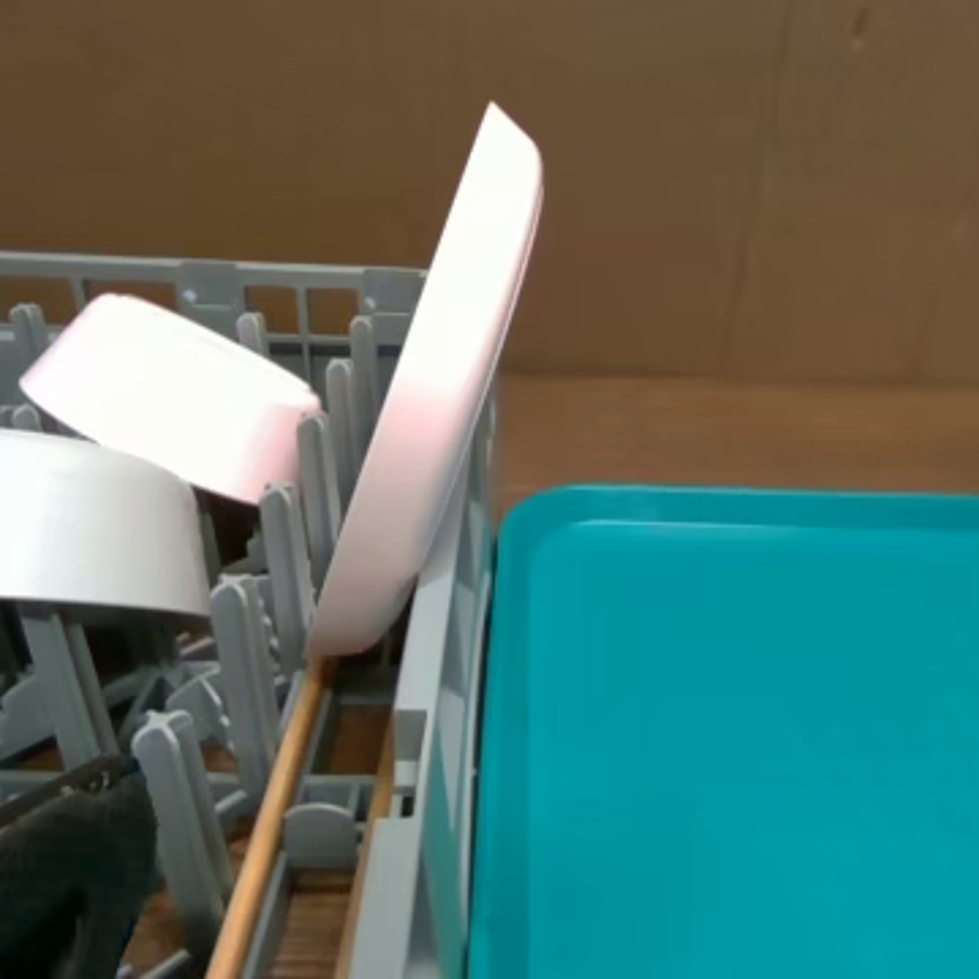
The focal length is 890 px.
(1) From the wrist camera view, how far is the teal tray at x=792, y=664 from the fingertips?
Solution: Around 28.8 cm to the teal tray.
